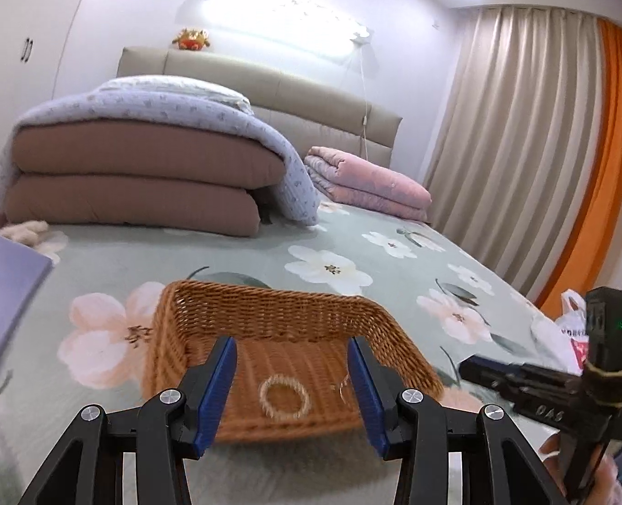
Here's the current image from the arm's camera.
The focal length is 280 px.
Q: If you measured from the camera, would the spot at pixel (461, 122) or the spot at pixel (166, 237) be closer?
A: The spot at pixel (166, 237).
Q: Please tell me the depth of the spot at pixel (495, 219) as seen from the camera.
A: Roughly 62.7 in.
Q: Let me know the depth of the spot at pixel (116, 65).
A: Roughly 43.9 in.
